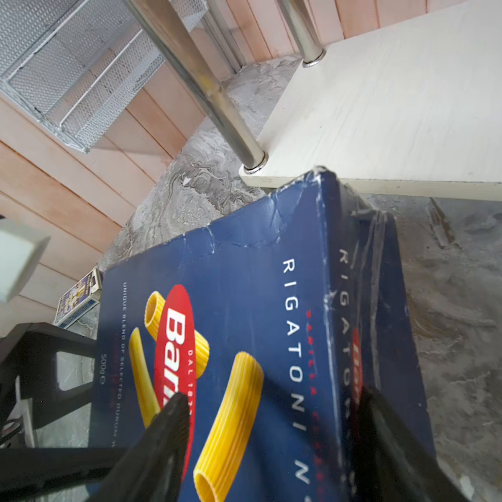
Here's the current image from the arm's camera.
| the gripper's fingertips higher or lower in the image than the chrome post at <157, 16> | lower |
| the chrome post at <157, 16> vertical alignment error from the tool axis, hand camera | up by 13.4cm |
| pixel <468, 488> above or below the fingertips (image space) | below |
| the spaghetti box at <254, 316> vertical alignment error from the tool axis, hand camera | up by 1.7cm |
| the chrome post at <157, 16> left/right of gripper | left |
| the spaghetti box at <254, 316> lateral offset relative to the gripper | left by 0.4cm |
